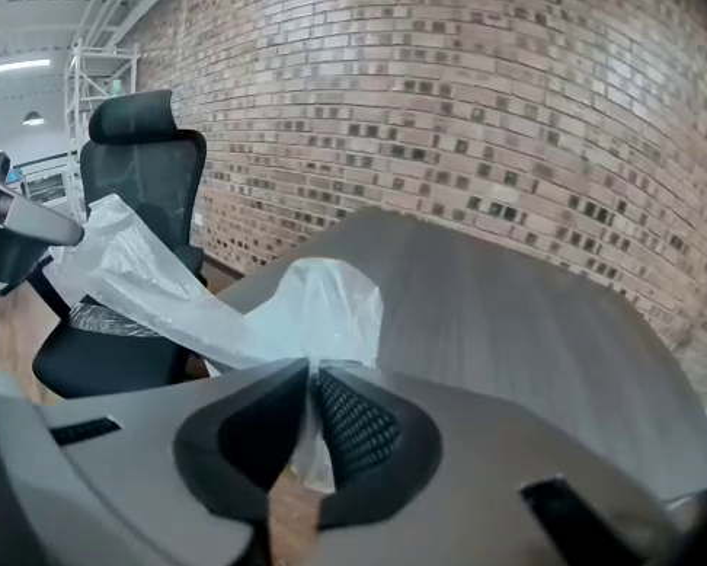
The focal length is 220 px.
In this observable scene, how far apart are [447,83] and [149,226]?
1088 mm

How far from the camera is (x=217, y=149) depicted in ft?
3.100

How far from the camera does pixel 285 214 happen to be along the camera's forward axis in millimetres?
992

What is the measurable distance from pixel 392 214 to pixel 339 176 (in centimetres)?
26.9

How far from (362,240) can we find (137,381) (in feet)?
2.051

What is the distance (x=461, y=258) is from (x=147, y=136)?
968 millimetres

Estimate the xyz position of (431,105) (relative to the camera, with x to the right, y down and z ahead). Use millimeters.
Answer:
(291, -585, 596)

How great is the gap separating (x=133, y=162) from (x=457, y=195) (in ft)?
3.579

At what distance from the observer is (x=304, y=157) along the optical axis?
825 millimetres

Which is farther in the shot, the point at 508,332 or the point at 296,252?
the point at 296,252

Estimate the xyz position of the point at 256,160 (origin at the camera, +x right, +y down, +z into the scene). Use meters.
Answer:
(-0.468, -0.602, 0.904)

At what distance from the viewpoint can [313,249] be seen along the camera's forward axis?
44.2 centimetres

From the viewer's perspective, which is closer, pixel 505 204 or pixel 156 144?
pixel 156 144

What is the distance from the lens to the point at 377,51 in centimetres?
53.6

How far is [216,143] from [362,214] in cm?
100.1

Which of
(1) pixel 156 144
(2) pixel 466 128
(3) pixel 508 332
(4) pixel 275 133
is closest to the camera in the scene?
(3) pixel 508 332

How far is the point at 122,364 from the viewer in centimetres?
34.1

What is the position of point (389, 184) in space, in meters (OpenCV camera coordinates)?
(0.143, -0.366, 0.776)

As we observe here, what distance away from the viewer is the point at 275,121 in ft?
2.550

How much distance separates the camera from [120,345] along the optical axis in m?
0.369

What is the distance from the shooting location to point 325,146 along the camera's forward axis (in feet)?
2.543

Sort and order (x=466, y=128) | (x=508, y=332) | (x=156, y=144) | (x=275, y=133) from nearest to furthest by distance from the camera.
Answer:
1. (x=508, y=332)
2. (x=156, y=144)
3. (x=466, y=128)
4. (x=275, y=133)

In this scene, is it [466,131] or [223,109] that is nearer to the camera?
[466,131]
